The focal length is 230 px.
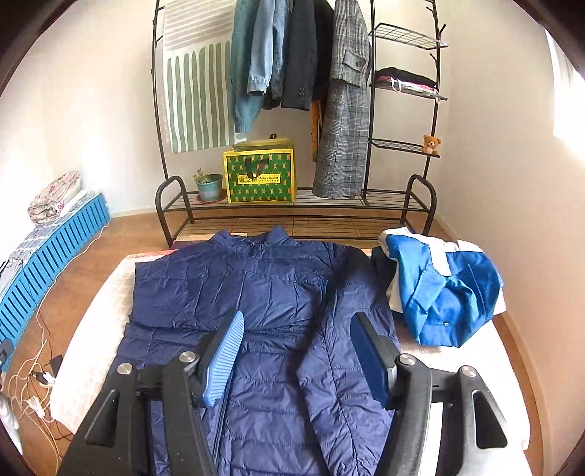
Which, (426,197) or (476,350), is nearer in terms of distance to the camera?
(476,350)

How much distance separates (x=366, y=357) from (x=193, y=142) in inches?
46.19

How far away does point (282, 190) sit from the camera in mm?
1016

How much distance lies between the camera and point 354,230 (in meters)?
1.282

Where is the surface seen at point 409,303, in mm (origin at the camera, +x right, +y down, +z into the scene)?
(214, 91, 373)

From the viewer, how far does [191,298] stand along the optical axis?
1.519ft

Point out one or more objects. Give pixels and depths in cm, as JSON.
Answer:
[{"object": "black clothes rack", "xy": [433, 208], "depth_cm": 97.7}, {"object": "green-and-yellow bag", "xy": [259, 178], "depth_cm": 98.1}, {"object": "crumpled blue-and-white garment", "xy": [442, 289], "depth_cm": 39.1}, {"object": "navy quilted jacket", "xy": [270, 315], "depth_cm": 42.2}, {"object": "potted plant", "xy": [209, 186], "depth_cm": 105.0}]

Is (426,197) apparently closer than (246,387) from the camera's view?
No

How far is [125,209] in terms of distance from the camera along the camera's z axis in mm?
1616

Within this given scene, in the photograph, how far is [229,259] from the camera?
55.0 centimetres

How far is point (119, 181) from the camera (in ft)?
4.692

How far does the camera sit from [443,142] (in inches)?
49.51

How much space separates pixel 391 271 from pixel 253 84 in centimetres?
69.0

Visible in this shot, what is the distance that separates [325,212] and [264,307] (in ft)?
3.516

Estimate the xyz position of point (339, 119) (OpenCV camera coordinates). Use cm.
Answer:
(17.2, -50.8, 72.7)

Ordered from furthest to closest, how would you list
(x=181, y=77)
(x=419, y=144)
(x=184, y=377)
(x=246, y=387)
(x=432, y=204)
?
(x=419, y=144)
(x=432, y=204)
(x=181, y=77)
(x=246, y=387)
(x=184, y=377)

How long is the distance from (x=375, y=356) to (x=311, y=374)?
1.018 ft

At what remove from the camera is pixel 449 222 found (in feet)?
4.338
